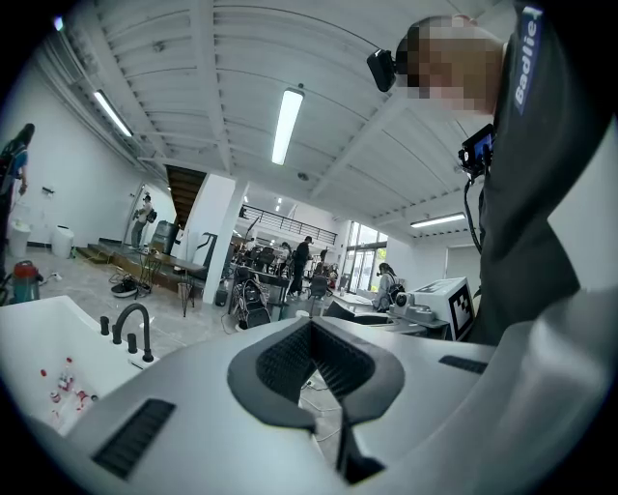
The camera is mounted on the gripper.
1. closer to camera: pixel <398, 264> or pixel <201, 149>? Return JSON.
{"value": "pixel <201, 149>"}
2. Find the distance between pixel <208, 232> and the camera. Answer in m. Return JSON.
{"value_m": 3.26}
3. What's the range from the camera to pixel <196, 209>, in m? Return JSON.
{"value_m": 2.80}
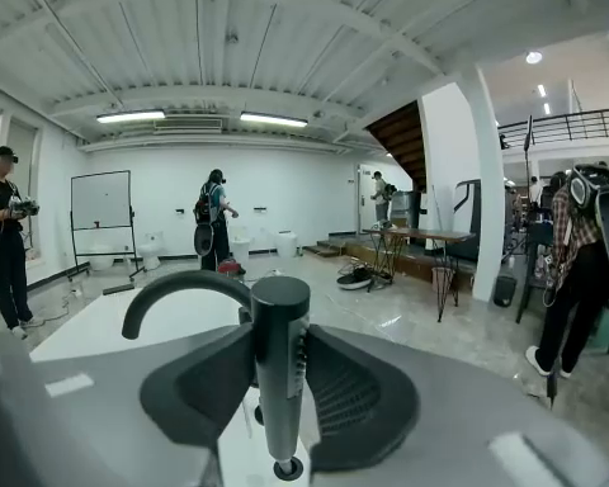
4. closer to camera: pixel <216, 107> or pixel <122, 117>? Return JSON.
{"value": "pixel <122, 117>"}
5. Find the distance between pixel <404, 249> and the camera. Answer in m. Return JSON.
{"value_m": 3.25}
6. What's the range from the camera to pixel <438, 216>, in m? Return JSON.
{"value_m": 2.54}
